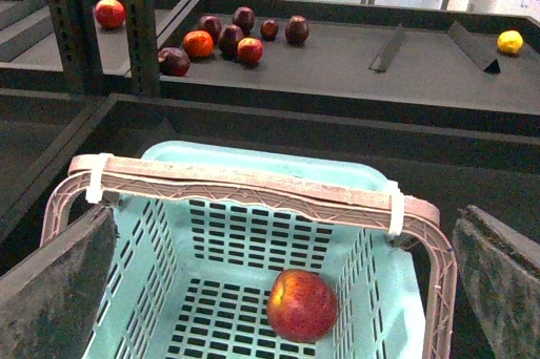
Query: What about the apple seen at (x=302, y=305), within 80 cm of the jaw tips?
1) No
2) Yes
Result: 2
